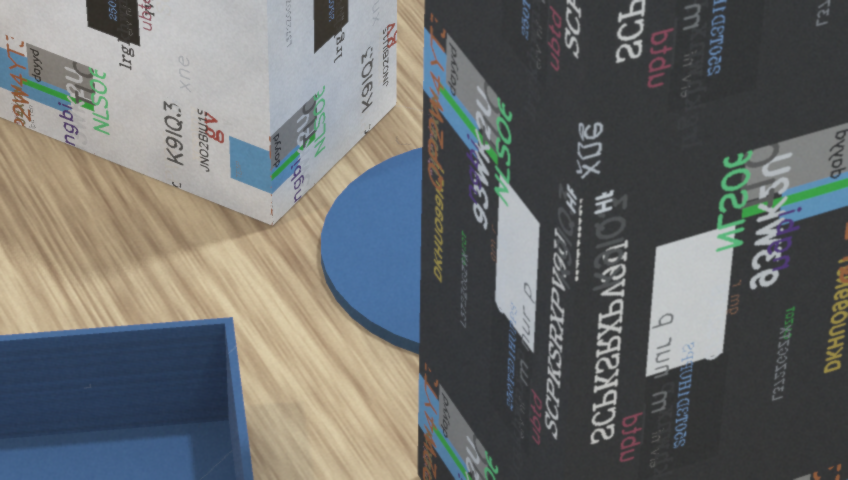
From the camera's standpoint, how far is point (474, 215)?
65.4cm

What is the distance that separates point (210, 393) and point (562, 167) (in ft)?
0.56

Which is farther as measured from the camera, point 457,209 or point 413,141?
point 413,141

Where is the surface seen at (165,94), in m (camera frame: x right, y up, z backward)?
(-0.070, 0.039, -0.805)

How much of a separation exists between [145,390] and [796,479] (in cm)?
16.5

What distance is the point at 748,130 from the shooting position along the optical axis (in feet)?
1.99

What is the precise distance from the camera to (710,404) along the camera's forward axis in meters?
0.65

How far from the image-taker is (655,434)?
2.134 ft

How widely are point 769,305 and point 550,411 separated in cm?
5.2

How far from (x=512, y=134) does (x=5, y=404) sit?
0.586ft

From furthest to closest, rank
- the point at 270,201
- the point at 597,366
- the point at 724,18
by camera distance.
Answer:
the point at 270,201
the point at 597,366
the point at 724,18

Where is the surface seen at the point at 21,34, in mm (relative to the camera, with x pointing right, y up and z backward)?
(-111, 57, -823)

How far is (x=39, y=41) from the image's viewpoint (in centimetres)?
82.1

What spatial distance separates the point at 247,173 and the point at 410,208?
4.6cm

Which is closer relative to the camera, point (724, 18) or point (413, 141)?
point (724, 18)

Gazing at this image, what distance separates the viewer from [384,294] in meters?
0.79

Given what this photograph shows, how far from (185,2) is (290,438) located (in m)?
0.12

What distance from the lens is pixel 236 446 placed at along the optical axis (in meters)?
0.72

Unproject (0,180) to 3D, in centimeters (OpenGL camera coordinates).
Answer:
(-11.7, 1.6, -82.7)

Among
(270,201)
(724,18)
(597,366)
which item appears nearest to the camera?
(724,18)

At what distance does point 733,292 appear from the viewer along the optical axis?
24.95 inches

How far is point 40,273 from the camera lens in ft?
2.61

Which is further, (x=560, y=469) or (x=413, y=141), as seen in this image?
(x=413, y=141)
